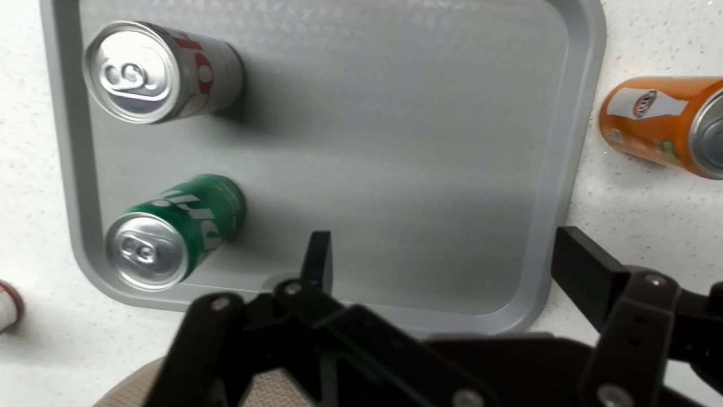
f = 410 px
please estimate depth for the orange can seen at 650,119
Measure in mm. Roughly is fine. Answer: Somewhere near 253 mm.
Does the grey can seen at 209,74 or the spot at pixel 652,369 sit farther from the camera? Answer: It would be the grey can seen at 209,74.
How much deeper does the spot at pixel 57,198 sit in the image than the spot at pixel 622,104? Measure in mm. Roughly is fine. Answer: Roughly 85 mm.
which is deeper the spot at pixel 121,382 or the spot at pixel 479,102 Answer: My answer is the spot at pixel 121,382.
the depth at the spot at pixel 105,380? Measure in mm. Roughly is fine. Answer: Depth: 422 mm.
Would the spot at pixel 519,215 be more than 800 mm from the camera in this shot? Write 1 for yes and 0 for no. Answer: 0
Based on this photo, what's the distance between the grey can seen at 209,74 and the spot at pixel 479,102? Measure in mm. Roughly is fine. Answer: ~196 mm
